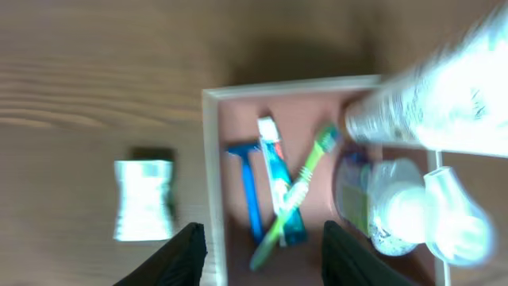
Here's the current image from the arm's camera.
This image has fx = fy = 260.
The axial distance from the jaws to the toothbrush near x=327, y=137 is 20.4 centimetres.
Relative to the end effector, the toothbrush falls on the right.
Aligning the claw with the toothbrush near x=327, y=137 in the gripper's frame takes 8.4 centimetres to the right and 5.5 centimetres down.
